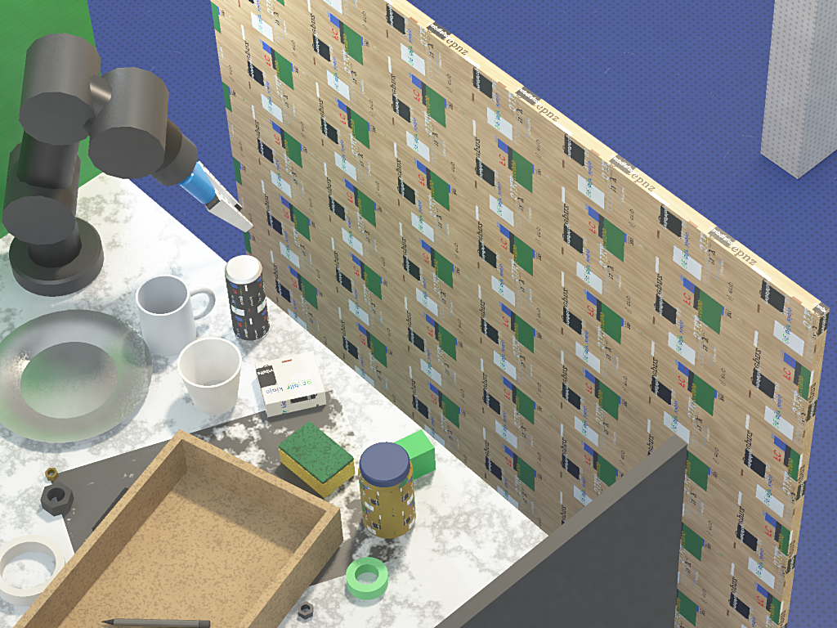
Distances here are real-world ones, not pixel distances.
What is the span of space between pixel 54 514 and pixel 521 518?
0.634 meters

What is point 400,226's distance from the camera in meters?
3.715

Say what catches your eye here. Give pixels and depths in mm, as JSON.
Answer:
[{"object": "can", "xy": [247, 298], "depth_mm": 3499}]

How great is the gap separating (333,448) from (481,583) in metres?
0.283

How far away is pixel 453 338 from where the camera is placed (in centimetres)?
379.1

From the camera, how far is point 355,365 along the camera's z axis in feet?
13.566

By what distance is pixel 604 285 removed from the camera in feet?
10.955

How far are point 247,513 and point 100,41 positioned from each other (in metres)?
2.184

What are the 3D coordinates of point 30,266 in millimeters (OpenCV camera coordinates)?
(-565, -70, 3638)

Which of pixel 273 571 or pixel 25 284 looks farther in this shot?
pixel 25 284

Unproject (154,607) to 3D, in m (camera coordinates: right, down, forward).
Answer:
(-0.348, 0.387, 3.288)

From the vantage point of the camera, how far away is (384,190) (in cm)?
368.6

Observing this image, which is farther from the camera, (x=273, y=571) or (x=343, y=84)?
(x=343, y=84)

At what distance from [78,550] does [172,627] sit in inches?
6.28

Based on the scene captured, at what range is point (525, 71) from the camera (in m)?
5.229

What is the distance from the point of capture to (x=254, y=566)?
10.906 ft

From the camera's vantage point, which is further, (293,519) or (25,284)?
(25,284)

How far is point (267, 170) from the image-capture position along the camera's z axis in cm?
396.8
